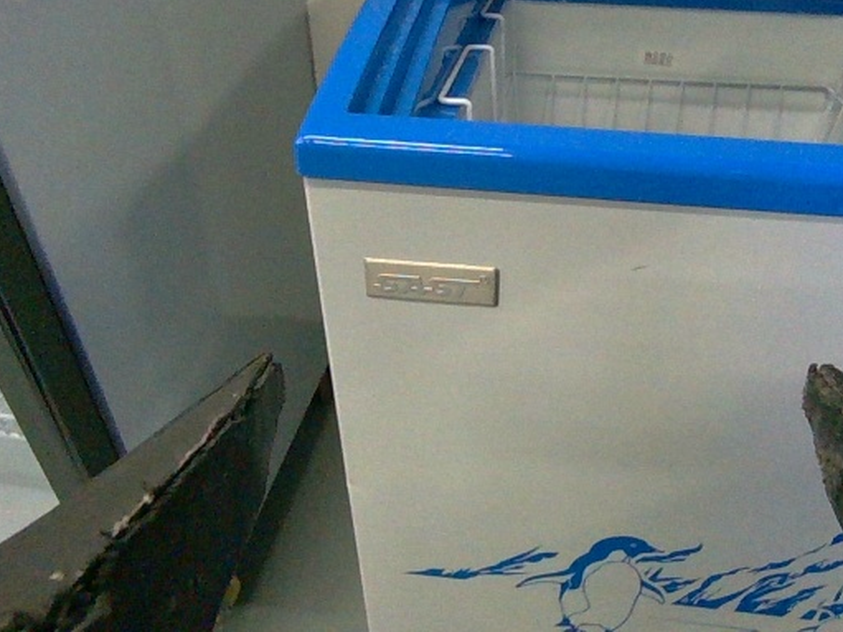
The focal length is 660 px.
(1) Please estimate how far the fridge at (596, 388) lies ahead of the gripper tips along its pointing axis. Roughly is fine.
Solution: 21 centimeters
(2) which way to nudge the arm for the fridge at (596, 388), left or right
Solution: right
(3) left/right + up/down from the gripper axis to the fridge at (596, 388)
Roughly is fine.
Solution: 6 centimeters to the right, then 19 centimeters down
